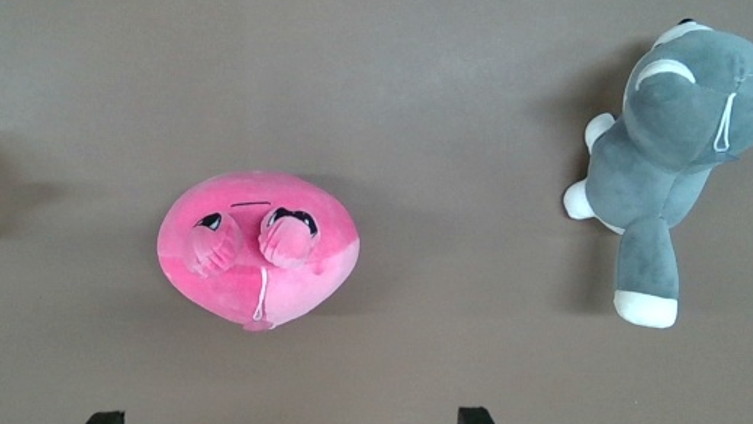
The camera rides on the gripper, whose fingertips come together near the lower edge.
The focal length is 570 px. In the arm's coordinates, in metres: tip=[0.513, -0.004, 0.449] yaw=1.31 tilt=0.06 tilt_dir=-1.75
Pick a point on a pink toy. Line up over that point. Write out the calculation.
Pink toy: pixel (257, 246)
Where the gripper would land: (337, 233)
Offset right in the image ≈ -0.066 m
Offset up in the image ≈ -0.005 m
Image right, in the arm's axes = (cos(yaw), sin(yaw)) = (cos(1.31), sin(1.31)) = (0.258, 0.966)
Image up, in the arm's axes = (-sin(yaw), cos(yaw)) = (-0.966, 0.258)
Move = offset right × image right + offset up × image up = -0.066 × (0.258, 0.966) + (-0.005) × (-0.966, 0.258) = (-0.012, -0.065) m
Target = tip + move = (0.513, -0.004) + (-0.012, -0.065) = (0.501, -0.069) m
Length of the move = √((-0.012)² + (-0.065)²) = 0.066 m
Lined up before the move (within 0.02 m)? 0.066 ≥ 0.02, so no
